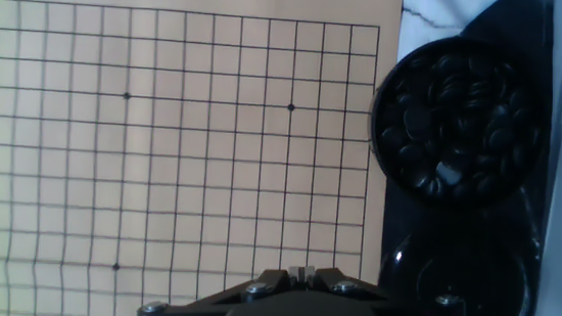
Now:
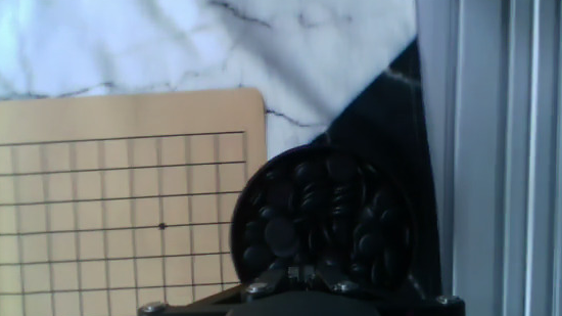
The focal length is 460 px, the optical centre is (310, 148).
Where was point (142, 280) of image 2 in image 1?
[266, 156]
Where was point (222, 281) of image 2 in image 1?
[341, 166]
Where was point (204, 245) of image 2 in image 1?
[329, 131]
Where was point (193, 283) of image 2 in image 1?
[314, 165]
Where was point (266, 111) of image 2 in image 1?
[403, 9]
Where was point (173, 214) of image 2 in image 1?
[302, 97]
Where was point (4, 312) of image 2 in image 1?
[129, 172]
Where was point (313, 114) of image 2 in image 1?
[449, 15]
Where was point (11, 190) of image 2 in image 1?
[151, 55]
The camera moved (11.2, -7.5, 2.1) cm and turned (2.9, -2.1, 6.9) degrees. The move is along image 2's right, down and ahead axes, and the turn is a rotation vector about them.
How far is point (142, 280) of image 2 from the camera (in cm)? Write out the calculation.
In image 1: (266, 156)
Lens distortion: small
With the camera's turn undone = (266, 156) rotated by (-2.9, 2.1, -6.9) degrees = (286, 183)
Disparity in x = 286 - 142 = 144 px
Pixels from centre = 286 - 310 = -24 px
Depth = (focal length * move right - pixels from centre * move ahead) / disparity = (460 * 11.2 - (-24) * 2.1) / 144 = (5152 - (-50.4)) / 144 = 5202.4 / 144 = 36.1 cm
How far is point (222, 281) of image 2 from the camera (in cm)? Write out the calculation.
In image 1: (341, 166)
Lens distortion: small
With the camera's turn undone = (341, 166) rotated by (-2.9, 2.1, -6.9) degrees = (361, 185)
Disparity in x = 361 - 222 = 139 px
Pixels from centre = 361 - 310 = 51 px
Depth = (focal length * move right - pixels from centre * move ahead) / disparity = (460 * 11.2 - 51 * 2.1) / 139 = (5152 - 107.1) / 139 = 5044.9 / 139 = 36.3 cm
